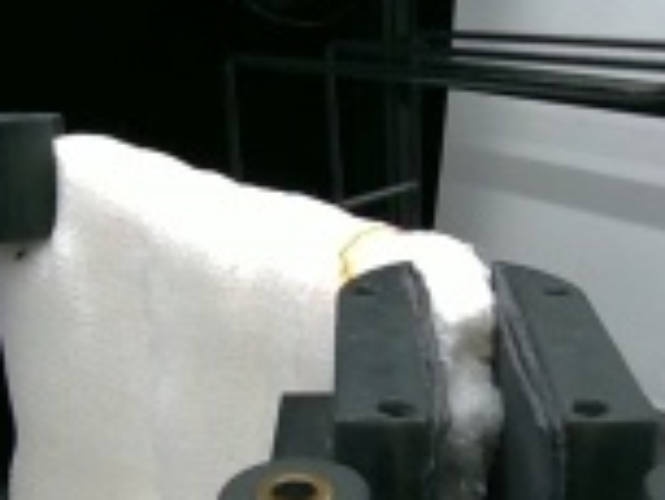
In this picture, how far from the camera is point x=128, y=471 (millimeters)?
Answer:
181 millimeters.
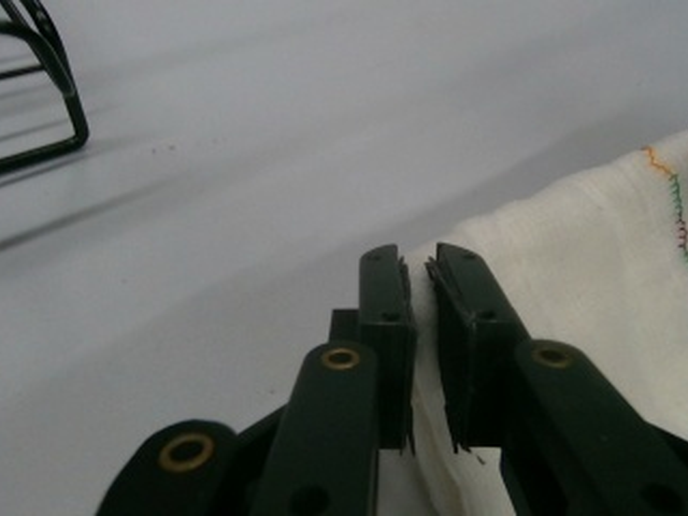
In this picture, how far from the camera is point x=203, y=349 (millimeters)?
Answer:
130 millimeters.
